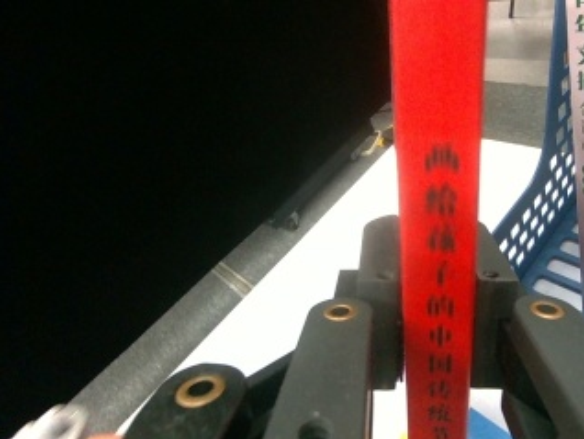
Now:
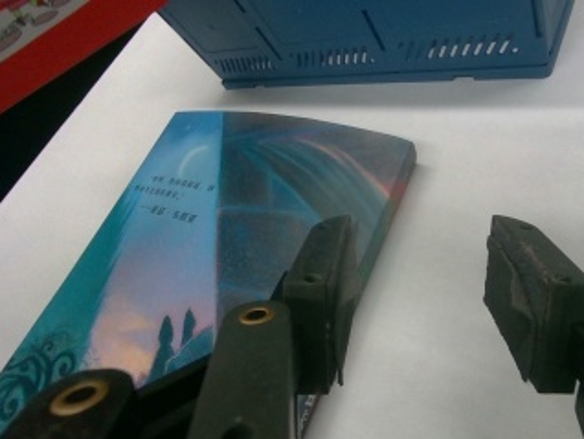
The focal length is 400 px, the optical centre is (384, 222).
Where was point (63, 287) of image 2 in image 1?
out of view
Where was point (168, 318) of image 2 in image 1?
out of view
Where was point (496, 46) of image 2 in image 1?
out of view
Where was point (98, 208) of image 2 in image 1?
hidden
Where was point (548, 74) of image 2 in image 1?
out of view
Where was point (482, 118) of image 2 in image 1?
out of view
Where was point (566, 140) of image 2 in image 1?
out of view
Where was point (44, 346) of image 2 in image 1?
out of view
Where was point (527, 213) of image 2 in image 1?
out of view
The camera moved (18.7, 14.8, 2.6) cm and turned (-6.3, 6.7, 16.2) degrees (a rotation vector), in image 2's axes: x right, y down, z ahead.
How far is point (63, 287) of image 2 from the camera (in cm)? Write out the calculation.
In image 1: out of view, so can't triangulate
Depth ≈ 21.2 cm
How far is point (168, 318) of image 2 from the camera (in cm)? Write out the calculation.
In image 1: out of view, so can't triangulate
Depth ≈ 17.1 cm
